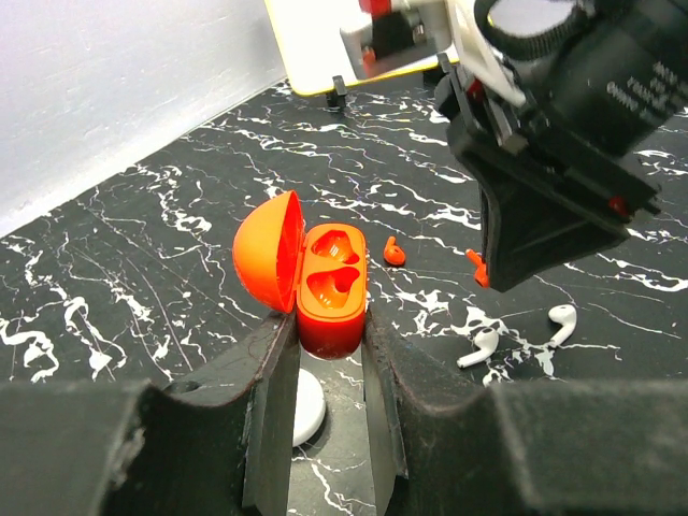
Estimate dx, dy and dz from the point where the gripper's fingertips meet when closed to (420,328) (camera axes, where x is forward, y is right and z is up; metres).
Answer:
(0.147, 0.061, -0.028)

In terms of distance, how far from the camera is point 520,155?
0.168m

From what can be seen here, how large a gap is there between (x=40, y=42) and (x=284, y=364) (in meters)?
0.532

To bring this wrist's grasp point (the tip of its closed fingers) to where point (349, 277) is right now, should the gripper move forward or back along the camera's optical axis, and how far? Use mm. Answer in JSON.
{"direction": "back", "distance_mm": 18}

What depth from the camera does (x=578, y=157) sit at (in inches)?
6.44

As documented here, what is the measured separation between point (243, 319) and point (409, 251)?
145 mm

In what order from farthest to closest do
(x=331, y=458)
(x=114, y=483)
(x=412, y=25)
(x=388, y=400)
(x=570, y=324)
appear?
(x=570, y=324) > (x=331, y=458) > (x=412, y=25) > (x=388, y=400) > (x=114, y=483)

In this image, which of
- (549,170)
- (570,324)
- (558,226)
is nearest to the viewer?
(549,170)

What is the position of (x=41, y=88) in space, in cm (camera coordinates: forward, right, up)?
(46.4, -32.9, 19.2)

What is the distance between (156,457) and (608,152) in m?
0.192

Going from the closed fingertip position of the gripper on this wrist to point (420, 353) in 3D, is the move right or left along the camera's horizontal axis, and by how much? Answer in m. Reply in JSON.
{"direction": "right", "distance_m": 0.021}

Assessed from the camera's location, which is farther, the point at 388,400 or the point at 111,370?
the point at 111,370

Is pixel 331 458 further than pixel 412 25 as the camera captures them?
Yes

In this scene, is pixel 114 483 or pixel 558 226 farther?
pixel 558 226

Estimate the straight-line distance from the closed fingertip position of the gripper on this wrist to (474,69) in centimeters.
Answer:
10.7

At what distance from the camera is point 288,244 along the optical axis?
129 mm

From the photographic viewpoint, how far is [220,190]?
0.460 m

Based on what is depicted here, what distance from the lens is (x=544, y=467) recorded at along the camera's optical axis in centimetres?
2.9

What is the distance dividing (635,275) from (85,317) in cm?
43.1

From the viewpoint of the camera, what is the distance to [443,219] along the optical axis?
376 mm

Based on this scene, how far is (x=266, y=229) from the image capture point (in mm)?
120

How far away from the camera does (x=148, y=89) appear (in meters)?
0.553

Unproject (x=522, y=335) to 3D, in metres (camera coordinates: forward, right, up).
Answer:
(0.281, 0.125, -0.050)

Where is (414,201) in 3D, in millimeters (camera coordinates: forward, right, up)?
(400, 74, 56)

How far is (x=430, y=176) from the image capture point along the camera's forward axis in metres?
0.427

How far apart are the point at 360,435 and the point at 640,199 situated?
0.611ft

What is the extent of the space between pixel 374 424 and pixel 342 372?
189 millimetres
